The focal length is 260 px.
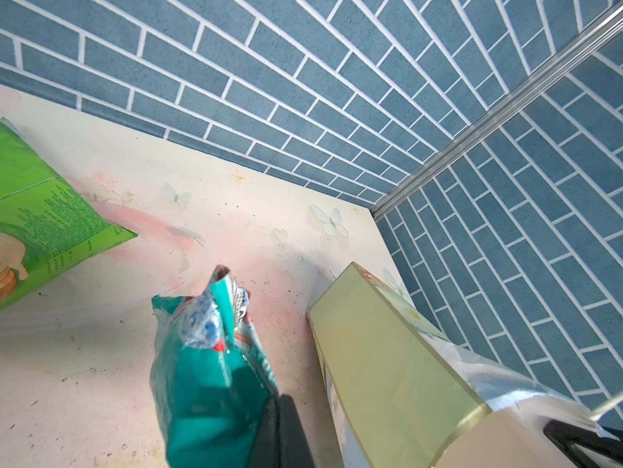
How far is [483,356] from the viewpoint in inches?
25.77

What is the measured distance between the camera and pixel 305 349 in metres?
0.392

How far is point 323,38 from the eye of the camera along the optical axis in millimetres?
424

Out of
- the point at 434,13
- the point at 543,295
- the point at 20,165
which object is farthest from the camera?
the point at 543,295

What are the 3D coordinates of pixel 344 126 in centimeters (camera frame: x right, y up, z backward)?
(6.1, 20.4, -57.1)

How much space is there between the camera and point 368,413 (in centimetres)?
23.9

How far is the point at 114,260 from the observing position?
0.900 ft

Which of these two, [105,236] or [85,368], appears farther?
[105,236]

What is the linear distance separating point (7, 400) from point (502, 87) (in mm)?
905

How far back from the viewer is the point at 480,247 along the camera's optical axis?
695 millimetres

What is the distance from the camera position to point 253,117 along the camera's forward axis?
0.474 metres

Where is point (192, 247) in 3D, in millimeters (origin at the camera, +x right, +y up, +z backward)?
(-171, -19, -355)

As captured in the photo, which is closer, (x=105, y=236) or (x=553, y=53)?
(x=105, y=236)

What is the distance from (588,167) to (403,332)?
1.933 feet

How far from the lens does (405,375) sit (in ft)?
0.760

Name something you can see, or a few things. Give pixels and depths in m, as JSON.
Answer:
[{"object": "teal packet", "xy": [204, 385], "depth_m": 0.077}]

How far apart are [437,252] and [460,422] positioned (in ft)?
2.066

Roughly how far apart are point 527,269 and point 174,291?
71.1 centimetres
